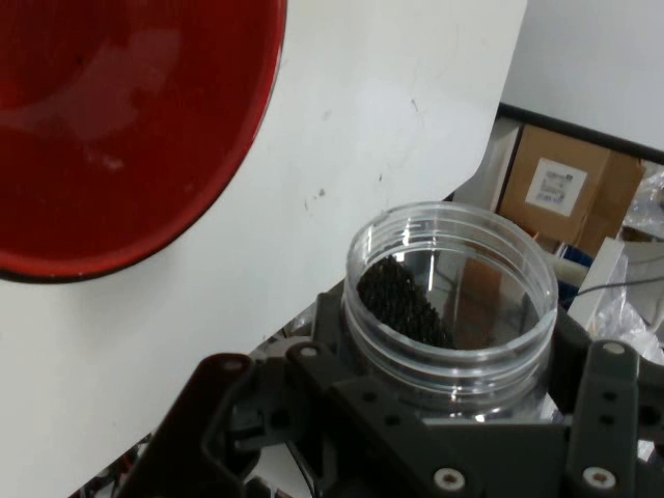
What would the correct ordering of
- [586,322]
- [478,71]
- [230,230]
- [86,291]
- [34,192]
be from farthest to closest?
[586,322]
[478,71]
[230,230]
[86,291]
[34,192]

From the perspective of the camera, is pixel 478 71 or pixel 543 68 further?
pixel 543 68

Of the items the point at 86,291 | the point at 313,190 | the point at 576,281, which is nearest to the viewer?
the point at 86,291

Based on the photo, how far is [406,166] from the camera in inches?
23.06

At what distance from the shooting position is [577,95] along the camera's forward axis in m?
1.12

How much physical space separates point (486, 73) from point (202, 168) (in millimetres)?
513

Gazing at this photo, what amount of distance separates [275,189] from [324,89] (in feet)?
0.24

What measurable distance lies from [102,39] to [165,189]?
0.205 feet

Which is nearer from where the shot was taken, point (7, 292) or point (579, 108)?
point (7, 292)

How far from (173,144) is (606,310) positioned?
1036 mm

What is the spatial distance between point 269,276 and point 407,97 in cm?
20.3

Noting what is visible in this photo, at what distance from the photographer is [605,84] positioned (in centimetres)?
108.5

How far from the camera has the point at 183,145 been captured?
9.84 inches

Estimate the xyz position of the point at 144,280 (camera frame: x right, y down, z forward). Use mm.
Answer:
(-98, 17, 328)

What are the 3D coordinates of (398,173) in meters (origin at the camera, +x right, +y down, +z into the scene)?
(0.061, -0.069, 0.577)

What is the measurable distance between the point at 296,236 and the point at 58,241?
253 mm

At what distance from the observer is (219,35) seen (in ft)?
0.81

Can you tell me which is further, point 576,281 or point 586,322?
point 576,281

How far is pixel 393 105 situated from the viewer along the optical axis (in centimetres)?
51.0

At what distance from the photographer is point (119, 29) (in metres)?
0.24

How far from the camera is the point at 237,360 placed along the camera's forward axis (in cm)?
14.6

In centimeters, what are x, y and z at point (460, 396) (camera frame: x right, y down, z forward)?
(3.2, 3.7, 15.6)

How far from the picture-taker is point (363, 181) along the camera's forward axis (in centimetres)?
51.5
